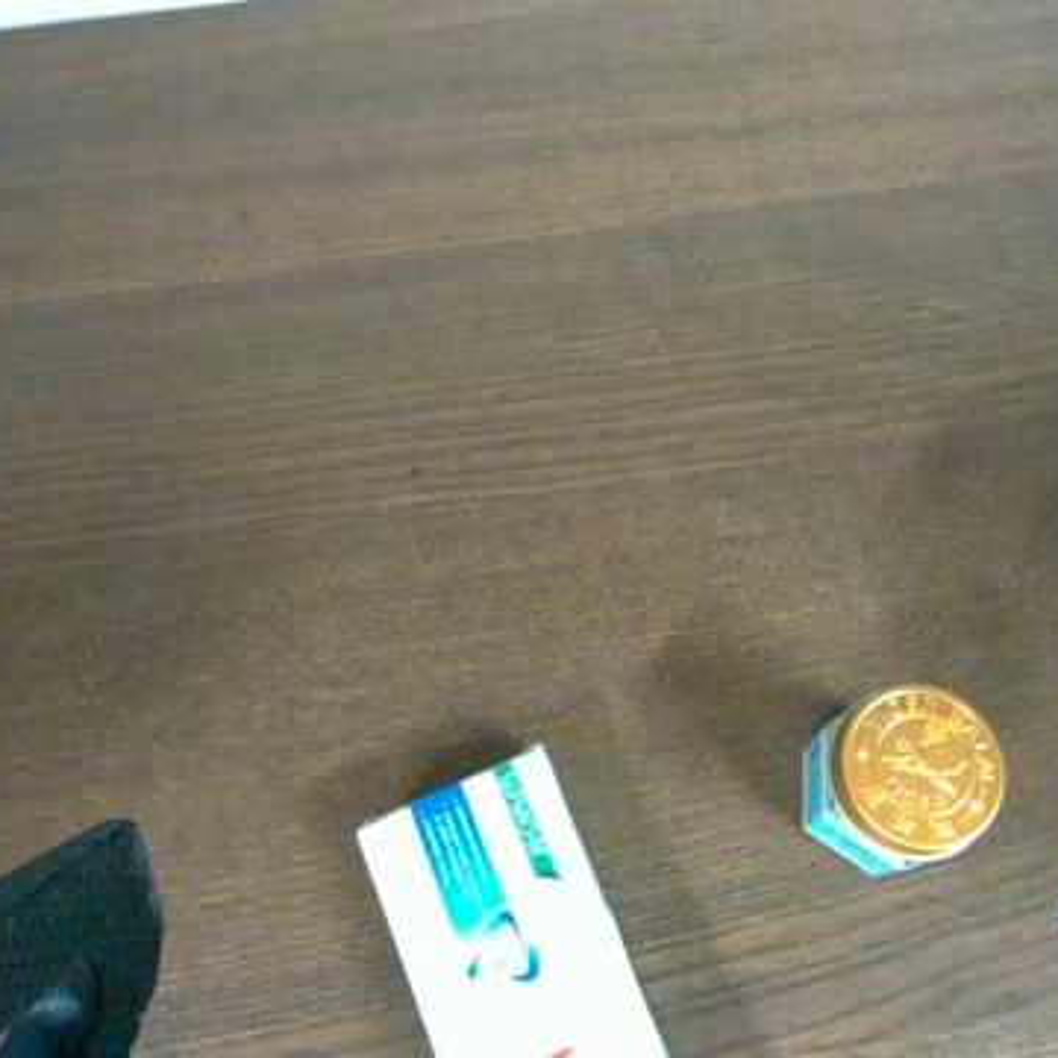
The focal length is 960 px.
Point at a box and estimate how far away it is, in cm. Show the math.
Location: (509, 941)
Opposite edges: (410, 975), (602, 900)
Span in pixels = √((602 − 410)² + (975 − 900)²) = 206 px
Real span ≈ 4.9 cm
Distance from the camera = focal length × real span ÷ span in pixels = 960 × 4.9 ÷ 206 = 22.8 cm
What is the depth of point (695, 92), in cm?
38.5
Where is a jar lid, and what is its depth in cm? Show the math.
Location: (921, 780)
Opposite edges: (918, 686), (918, 856)
Span in pixels = 856 − 686 = 170 px
Real span ≈ 3.9 cm
Distance from the camera = focal length × real span ÷ span in pixels = 960 × 3.9 ÷ 170 = 22.0 cm
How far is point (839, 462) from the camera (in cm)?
31.6
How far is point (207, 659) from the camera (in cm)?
28.8
